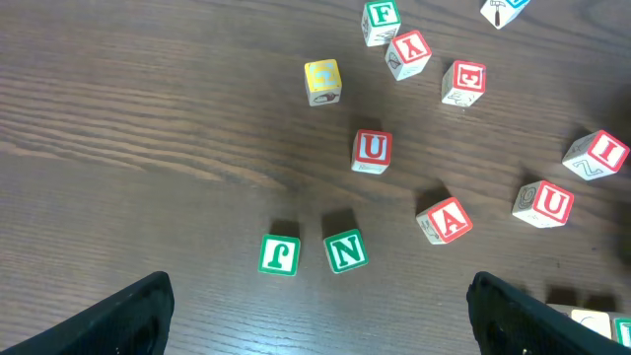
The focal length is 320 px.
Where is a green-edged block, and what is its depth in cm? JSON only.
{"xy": [345, 248], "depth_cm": 25.8}
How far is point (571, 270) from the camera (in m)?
0.288
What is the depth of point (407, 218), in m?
0.295
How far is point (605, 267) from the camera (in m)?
0.289
